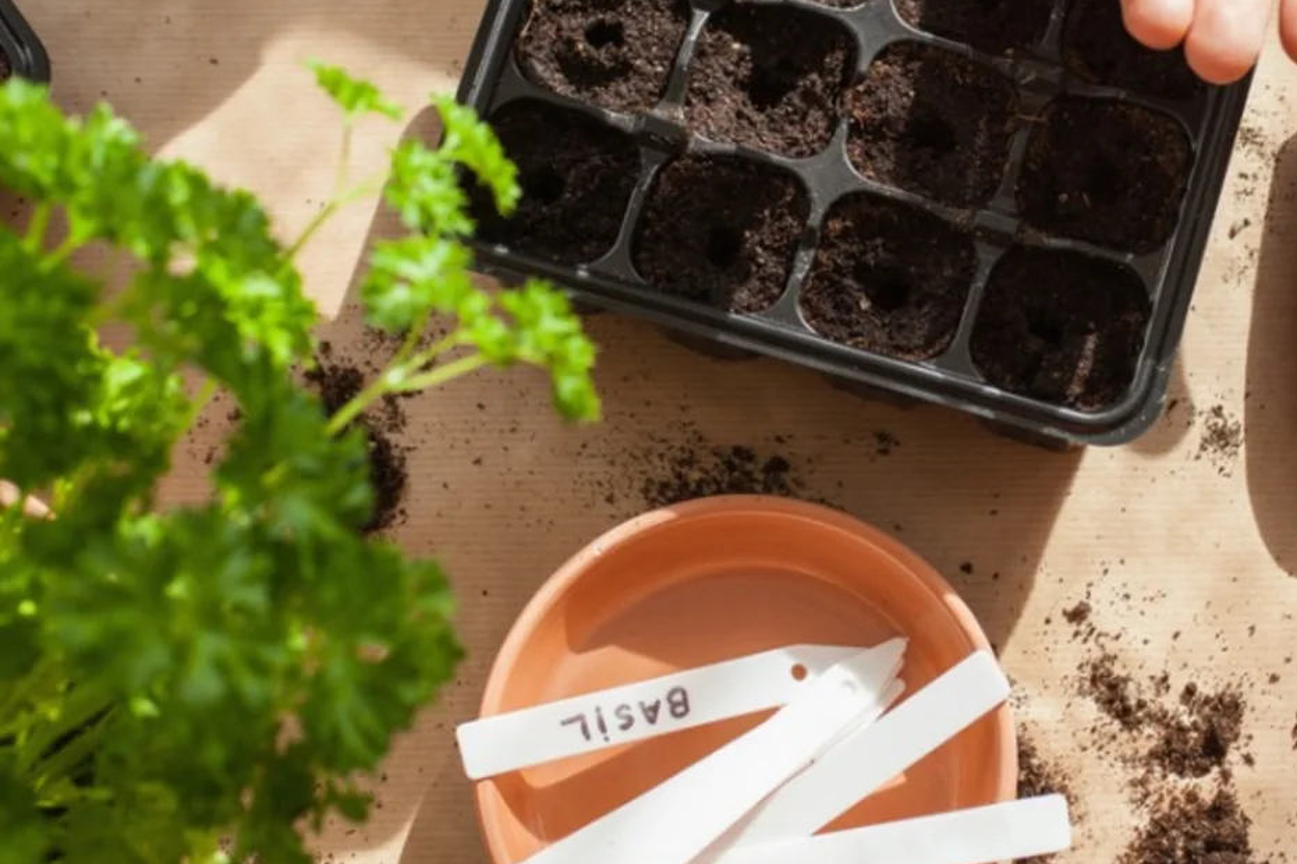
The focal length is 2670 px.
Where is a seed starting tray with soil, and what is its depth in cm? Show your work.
Location: (854, 141)
Endpoints: (486, 14), (1195, 254)
Size in pixels = √((1195 - 486)² + (254 - 14)²) = 749 px
Physical size ≈ 19.1 cm
Depth = focal length × physical size / size in pixels = 2670 × 19.1 / 749 = 68.1 cm
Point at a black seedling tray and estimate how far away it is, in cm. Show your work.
Location: (839, 167)
Endpoints: (491, 14), (1187, 287)
Size in pixels = √((1187 - 491)² + (287 - 14)²) = 748 px
Physical size ≈ 18.8 cm
Depth = focal length × physical size / size in pixels = 2670 × 18.8 / 748 = 67.1 cm
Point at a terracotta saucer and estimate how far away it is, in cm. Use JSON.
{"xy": [725, 618], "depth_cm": 69.7}
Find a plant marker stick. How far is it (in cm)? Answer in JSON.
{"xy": [883, 854], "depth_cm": 65.6}
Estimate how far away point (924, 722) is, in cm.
66.6
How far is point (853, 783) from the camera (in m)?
0.670
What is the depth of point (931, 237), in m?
0.679
